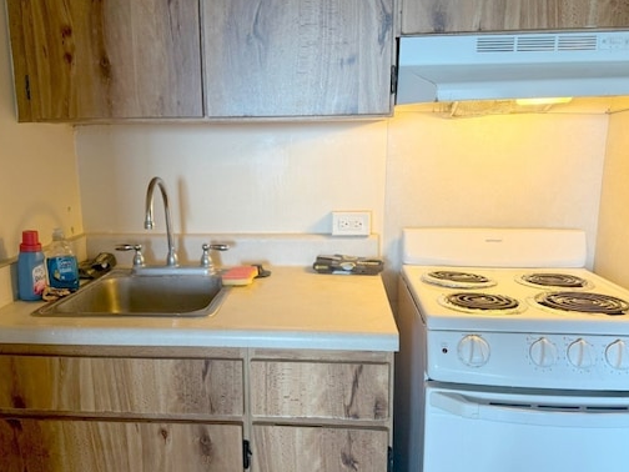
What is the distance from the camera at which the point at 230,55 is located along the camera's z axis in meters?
1.38

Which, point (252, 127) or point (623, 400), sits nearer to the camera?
point (623, 400)

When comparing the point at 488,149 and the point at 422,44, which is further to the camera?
the point at 488,149

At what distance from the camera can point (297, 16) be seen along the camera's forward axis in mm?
1362

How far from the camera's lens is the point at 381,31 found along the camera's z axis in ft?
4.46

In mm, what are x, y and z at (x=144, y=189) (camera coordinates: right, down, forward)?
(-627, -171, 1781)

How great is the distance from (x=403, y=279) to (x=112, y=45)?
1123 millimetres

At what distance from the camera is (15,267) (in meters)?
1.35

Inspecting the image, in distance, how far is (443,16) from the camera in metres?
1.34

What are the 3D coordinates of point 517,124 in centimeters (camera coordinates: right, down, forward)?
(68, -37, 172)

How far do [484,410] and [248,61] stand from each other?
1.08 m

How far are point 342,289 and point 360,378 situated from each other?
0.38 m

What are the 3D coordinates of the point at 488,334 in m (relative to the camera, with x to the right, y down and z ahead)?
(0.40, 0.23, 1.15)

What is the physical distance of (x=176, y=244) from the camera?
177 cm

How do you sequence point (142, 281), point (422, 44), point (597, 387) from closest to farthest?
point (597, 387), point (422, 44), point (142, 281)

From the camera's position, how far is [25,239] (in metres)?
1.34

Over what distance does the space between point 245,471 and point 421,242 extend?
0.95 metres

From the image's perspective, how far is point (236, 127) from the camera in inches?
69.1

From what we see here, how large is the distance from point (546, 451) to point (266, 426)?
65 centimetres

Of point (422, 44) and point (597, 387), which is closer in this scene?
point (597, 387)

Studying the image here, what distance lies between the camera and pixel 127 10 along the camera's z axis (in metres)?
1.37

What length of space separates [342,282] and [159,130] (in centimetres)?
85

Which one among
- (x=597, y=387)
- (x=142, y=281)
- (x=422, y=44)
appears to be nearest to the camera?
(x=597, y=387)
